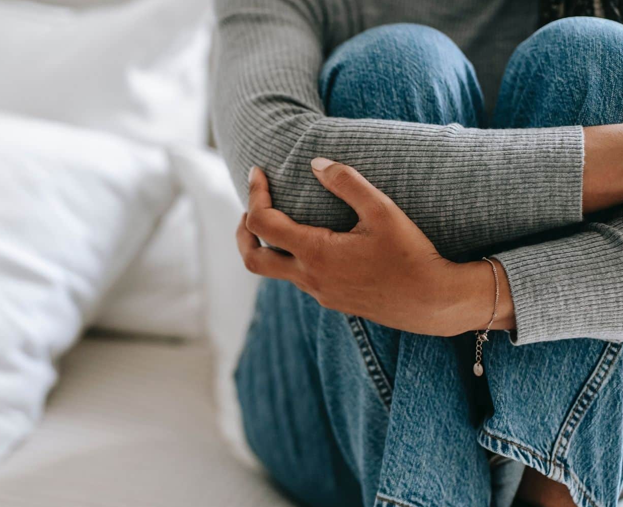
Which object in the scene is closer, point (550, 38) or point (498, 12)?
point (550, 38)

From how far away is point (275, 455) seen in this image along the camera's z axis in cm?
71

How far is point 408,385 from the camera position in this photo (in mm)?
529

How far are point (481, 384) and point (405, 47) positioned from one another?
0.98 ft

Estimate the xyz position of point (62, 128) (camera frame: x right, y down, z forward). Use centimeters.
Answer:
(-33, -17, 87)

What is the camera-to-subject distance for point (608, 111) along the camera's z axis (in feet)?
1.70

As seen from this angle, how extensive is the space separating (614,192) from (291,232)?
0.81 feet

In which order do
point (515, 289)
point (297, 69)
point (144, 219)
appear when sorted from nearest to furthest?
point (515, 289)
point (297, 69)
point (144, 219)

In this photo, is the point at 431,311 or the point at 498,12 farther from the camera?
the point at 498,12

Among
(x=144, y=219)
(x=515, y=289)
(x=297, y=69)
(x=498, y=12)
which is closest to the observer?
(x=515, y=289)

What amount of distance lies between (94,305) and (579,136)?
0.65 metres

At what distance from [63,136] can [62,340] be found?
27 cm

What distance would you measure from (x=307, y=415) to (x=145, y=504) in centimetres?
20

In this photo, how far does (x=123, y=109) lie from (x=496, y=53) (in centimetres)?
53

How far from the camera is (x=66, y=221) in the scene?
83 cm

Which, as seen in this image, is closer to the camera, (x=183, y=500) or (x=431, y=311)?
(x=431, y=311)

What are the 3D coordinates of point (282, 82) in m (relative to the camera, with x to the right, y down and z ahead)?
(-0.03, -0.15, 0.59)

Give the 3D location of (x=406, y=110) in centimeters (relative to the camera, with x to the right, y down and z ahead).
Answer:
(8, -12, 55)

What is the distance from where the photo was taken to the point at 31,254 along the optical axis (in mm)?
807

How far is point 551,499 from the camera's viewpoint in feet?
1.79

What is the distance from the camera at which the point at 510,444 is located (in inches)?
20.1

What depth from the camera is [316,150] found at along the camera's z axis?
20.9 inches

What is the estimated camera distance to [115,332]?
1.01 m
